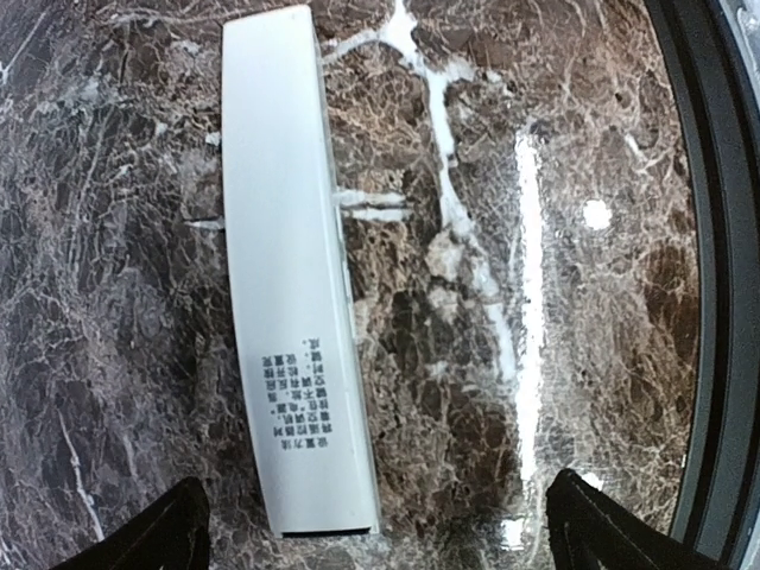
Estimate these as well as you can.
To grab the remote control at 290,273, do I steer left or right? Should be left.
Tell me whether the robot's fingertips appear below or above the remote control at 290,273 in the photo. In the photo, the robot's fingertips are below the remote control at 290,273.
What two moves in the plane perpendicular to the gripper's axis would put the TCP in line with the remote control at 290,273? Shift 2.2 centimetres left and 5.0 centimetres up.
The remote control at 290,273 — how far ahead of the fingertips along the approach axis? About 2.7 centimetres along the axis.
